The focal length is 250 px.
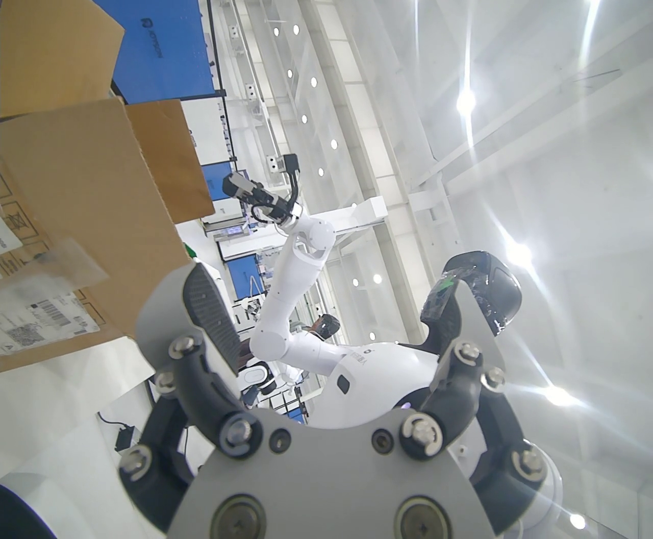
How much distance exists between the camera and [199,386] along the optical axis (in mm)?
70

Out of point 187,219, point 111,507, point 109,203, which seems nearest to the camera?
point 109,203

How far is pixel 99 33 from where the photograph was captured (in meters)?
0.275

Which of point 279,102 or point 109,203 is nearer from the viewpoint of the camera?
point 109,203

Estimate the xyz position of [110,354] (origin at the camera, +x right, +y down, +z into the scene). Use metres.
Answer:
(-0.464, 0.177, 0.479)

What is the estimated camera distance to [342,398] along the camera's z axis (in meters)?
0.459

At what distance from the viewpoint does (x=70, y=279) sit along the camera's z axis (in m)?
0.218

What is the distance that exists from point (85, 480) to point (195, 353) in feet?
5.096

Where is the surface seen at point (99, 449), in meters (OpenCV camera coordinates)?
(-1.106, 0.849, 1.041)

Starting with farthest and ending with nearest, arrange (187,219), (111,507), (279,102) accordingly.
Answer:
(279,102), (111,507), (187,219)

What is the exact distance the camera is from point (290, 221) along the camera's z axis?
0.581m

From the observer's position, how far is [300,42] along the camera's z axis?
5.680 metres

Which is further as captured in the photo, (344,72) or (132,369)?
(344,72)

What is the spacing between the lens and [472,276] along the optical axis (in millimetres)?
536

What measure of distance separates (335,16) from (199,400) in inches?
297.30

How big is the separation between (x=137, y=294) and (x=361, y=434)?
298mm

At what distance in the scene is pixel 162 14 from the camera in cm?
171.7

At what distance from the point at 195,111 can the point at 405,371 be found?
3574 mm

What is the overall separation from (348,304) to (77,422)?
6.924m

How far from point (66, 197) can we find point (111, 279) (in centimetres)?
9.0

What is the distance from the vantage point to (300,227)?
23.44 inches

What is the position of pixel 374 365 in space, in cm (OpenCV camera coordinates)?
(7.8, 18.1, 45.8)

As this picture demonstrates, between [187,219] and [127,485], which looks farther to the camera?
[187,219]
